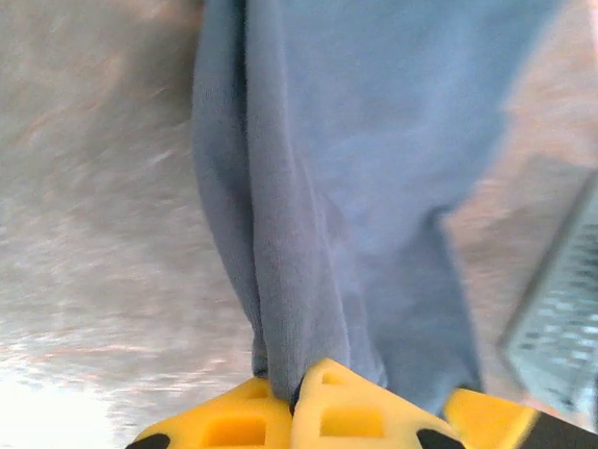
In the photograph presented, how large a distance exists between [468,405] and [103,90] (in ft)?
0.72

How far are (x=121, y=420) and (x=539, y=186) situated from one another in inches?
16.66

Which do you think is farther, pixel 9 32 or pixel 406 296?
pixel 406 296

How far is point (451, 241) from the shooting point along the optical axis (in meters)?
0.33

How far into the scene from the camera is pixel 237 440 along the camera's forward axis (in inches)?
2.82

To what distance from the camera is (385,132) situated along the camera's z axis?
0.797 feet

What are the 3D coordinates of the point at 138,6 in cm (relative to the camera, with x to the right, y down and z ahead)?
(-5.8, -7.9, 14.7)

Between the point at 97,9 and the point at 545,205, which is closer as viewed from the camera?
the point at 97,9

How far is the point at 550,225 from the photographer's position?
470 mm

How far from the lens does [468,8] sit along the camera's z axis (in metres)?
0.27

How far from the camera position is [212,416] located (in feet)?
0.23

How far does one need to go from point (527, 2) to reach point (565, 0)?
64 mm

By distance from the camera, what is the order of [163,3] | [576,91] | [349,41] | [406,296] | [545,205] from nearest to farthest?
[163,3] → [349,41] → [406,296] → [576,91] → [545,205]

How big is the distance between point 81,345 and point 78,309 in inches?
0.65

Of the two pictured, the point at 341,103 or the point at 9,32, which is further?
the point at 341,103

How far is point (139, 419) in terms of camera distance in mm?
192

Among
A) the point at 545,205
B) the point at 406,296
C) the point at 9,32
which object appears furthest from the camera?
the point at 545,205

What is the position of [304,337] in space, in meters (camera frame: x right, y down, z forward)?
(0.001, 0.025, 0.089)

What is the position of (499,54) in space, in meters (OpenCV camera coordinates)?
(0.150, -0.126, 0.309)

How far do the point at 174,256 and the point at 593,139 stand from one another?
1.675ft

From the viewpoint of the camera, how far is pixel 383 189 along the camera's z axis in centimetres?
26.2

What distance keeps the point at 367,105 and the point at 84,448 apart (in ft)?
0.72

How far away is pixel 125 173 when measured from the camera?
0.521ft
